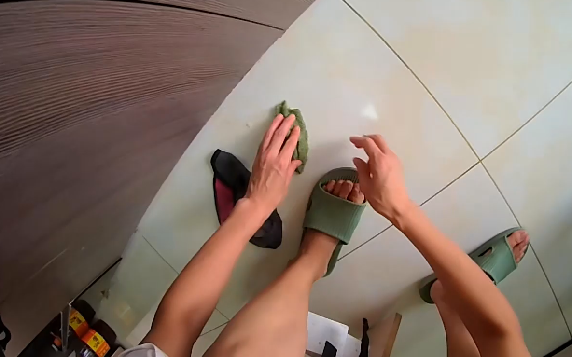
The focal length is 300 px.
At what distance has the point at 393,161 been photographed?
39.6 cm

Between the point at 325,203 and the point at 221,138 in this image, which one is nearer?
the point at 325,203

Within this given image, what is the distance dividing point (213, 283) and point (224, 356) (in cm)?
17.2

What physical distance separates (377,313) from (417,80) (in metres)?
0.541

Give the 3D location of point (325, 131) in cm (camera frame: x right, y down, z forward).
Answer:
(6.9, -8.4, 51.5)

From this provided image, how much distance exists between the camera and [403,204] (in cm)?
38.4

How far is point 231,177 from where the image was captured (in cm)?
60.2

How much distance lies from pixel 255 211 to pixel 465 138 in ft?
1.238

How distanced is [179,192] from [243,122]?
0.851 ft

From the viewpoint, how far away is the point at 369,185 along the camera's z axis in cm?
41.3

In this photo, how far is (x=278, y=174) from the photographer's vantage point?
0.473 meters

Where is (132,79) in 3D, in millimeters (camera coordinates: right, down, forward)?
(-121, -75, 200)

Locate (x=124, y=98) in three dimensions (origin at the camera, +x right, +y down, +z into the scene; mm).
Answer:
(-133, -63, 208)

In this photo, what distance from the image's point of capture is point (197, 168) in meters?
0.643

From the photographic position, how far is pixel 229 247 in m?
0.416

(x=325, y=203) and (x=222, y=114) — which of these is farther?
(x=222, y=114)

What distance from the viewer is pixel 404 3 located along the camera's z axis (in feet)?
1.249

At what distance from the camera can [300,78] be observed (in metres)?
0.494

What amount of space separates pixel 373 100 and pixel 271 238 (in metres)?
0.342

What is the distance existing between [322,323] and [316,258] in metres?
0.170
